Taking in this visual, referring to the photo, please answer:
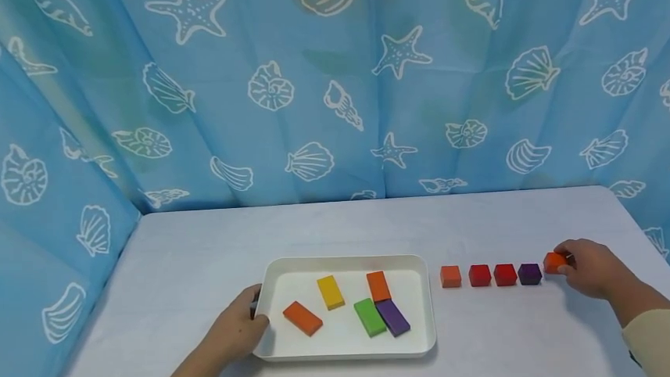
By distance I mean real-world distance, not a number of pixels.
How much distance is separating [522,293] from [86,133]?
821 mm

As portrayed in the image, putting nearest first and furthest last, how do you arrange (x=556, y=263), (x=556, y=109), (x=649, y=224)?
1. (x=556, y=263)
2. (x=556, y=109)
3. (x=649, y=224)

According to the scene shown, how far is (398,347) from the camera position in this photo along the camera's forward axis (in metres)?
0.567

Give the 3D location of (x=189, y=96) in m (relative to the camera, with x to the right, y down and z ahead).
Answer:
(-0.222, -0.157, 0.651)

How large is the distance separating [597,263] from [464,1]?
45.6 centimetres

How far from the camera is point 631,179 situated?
77.2 centimetres

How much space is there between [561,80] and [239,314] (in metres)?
0.668

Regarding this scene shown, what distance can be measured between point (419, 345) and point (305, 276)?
0.750ft

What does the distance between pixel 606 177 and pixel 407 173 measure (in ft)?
1.489

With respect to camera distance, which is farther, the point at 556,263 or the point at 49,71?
the point at 49,71

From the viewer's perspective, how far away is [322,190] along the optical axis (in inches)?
32.68

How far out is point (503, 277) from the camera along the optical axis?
2.055 feet

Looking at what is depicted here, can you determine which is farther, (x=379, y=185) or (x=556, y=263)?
(x=379, y=185)

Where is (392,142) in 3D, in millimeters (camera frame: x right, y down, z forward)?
(111, -96, 736)

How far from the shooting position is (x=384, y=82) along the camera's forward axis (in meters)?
0.651

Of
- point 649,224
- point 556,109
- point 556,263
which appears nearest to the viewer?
point 556,263

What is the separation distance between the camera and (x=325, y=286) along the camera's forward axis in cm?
65.2

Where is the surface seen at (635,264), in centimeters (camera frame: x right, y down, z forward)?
(52.4, 14.6, 60.6)

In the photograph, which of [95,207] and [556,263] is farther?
[95,207]

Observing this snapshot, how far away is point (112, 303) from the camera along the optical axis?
673mm

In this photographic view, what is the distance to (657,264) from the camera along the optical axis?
2.000 feet

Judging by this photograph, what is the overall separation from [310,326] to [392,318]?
129mm

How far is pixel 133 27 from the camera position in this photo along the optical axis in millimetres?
597
